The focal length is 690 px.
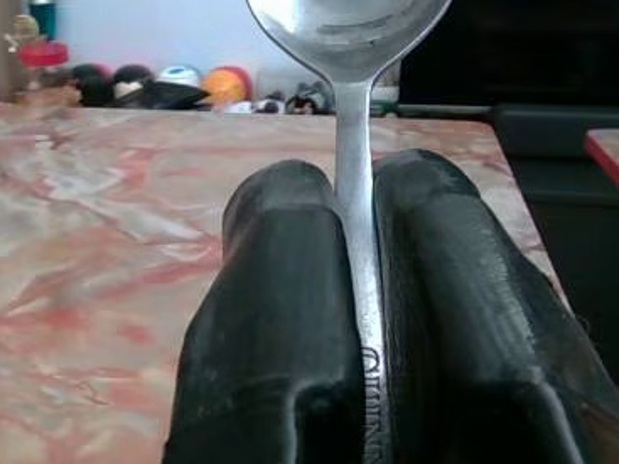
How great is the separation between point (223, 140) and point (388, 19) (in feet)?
2.303

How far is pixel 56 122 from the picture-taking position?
86.8 cm

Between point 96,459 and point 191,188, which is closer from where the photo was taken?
point 96,459

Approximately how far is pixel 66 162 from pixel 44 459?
461 millimetres

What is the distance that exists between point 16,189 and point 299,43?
0.601 m

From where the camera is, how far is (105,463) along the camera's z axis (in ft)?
1.055

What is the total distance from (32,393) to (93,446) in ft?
0.191

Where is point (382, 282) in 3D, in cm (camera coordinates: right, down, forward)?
(0.9, 0.6, 8.3)

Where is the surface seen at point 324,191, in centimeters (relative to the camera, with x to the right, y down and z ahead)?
(0.2, -0.5, 8.9)

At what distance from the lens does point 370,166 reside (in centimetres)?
10.3

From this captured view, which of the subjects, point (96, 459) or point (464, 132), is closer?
point (96, 459)

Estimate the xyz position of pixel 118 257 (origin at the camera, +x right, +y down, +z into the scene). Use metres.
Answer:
(-0.149, 0.020, 0.514)

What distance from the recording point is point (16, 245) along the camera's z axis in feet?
1.731

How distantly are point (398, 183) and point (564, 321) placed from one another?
0.031 m

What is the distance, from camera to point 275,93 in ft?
4.842

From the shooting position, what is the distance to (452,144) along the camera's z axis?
80.1cm

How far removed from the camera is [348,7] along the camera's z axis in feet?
0.370

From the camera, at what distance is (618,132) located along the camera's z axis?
0.847m

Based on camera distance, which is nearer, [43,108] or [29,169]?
[29,169]

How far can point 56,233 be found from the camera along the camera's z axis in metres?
0.552

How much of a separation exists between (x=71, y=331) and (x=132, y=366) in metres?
0.058

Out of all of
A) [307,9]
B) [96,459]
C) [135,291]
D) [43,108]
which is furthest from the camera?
[43,108]

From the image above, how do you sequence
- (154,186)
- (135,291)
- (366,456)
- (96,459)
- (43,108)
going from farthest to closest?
(43,108) > (154,186) > (135,291) > (96,459) > (366,456)
